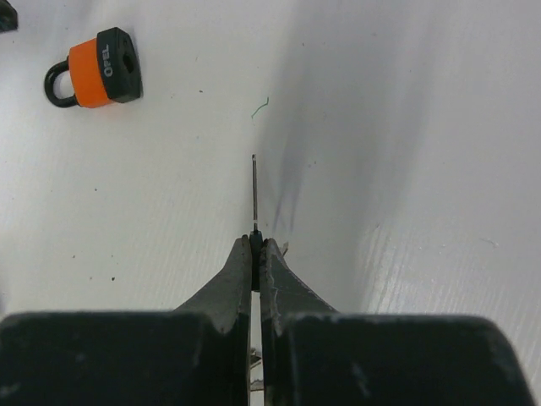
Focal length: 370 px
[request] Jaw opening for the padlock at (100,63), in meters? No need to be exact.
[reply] 0.04 meters.
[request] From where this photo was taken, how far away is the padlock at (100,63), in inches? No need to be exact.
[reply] 9 inches.
